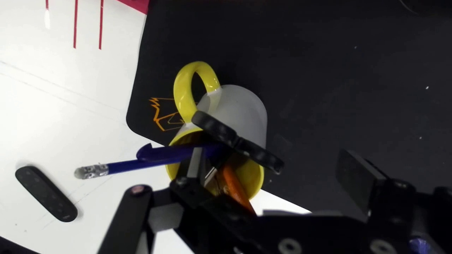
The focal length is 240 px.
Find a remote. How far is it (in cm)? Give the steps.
Pixel: (41, 188)
Endpoints: (21, 167), (73, 219)
Span in pixels = √((73 - 21)² + (219 - 167)²) = 74 px
True span ≈ 11.7 cm
Distance from the camera = focal length × true span / span in pixels = 240 × 11.7 / 74 = 37.9 cm
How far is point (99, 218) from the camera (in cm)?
41.0
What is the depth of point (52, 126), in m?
0.334
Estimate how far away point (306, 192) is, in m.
0.310
